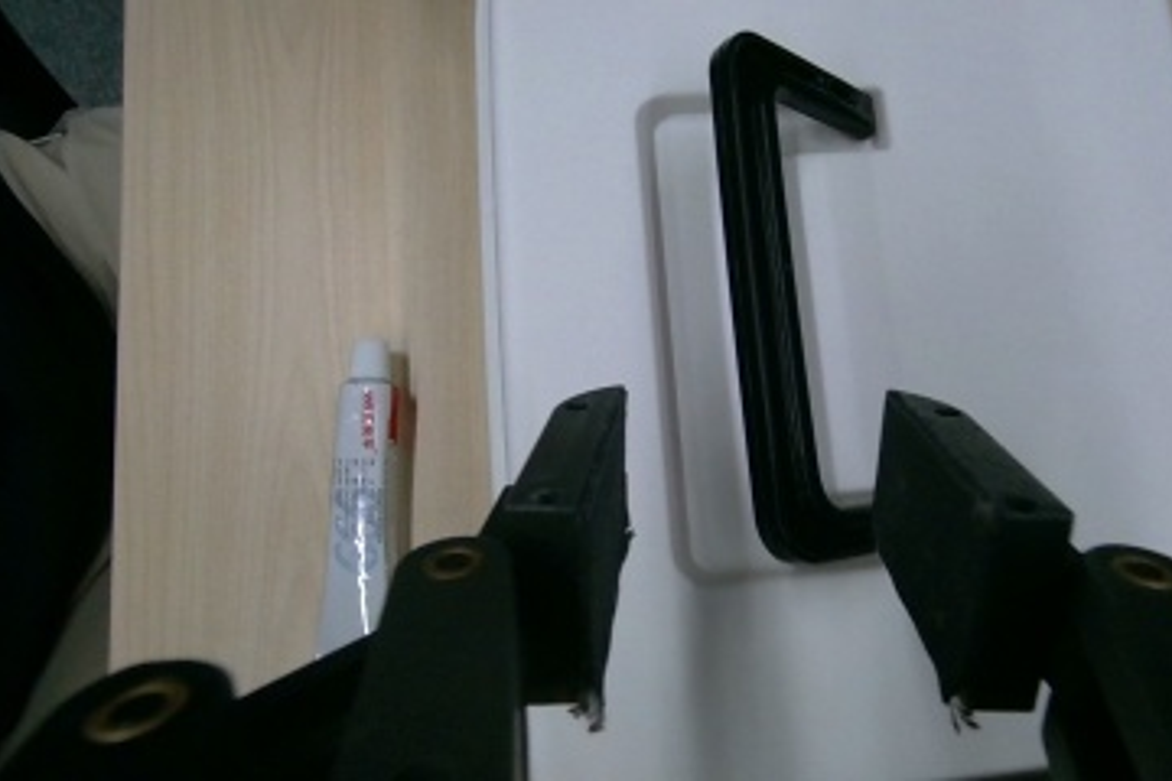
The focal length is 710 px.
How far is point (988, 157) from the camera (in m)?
0.168
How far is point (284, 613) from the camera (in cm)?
27.0
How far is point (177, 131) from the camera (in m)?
0.295
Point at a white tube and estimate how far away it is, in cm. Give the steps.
Position in the image: (366, 496)
Opposite edges: (334, 495), (395, 500)
Apparent span = √((395 - 334)² + (500 - 495)²) = 61 px
Real span ≈ 2.2 cm
Depth = focal length · real span / apparent span = 710 · 2.2 / 61 = 25.6 cm
